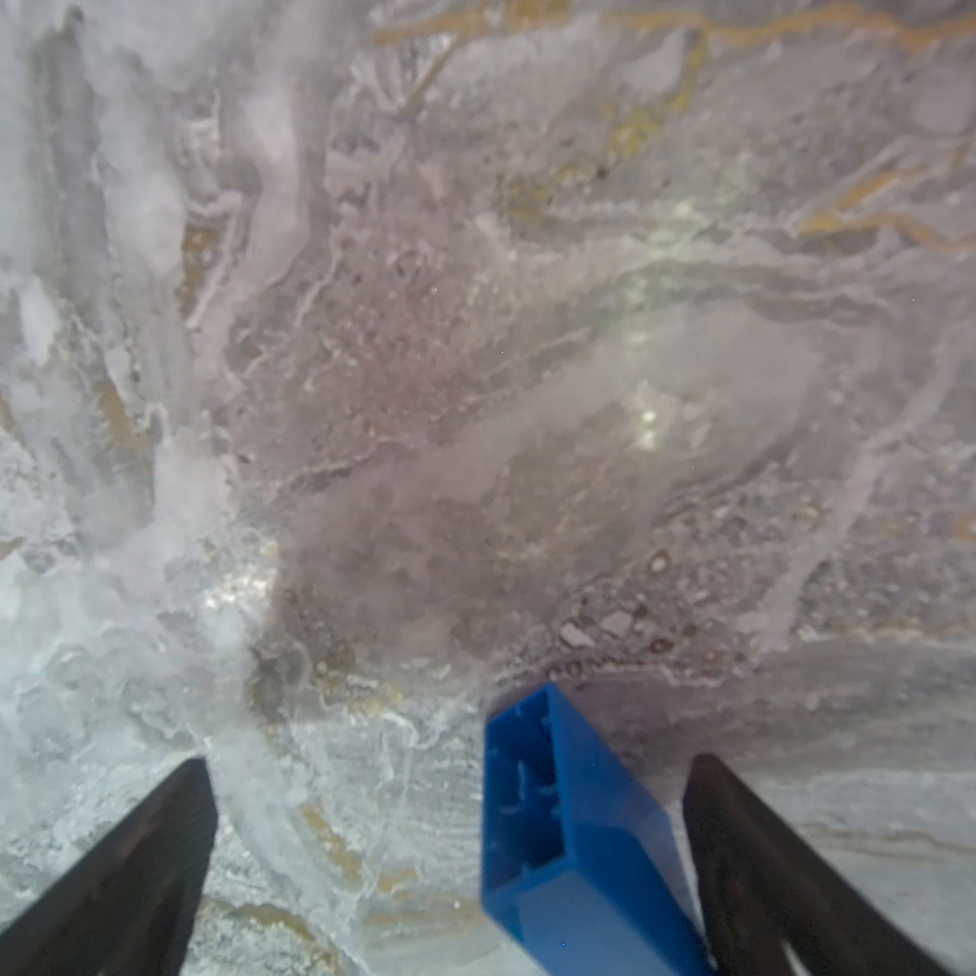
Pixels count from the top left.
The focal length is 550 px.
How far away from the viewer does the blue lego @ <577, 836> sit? roughly 7.1 cm
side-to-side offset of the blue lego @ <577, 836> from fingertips right: 1.8 cm
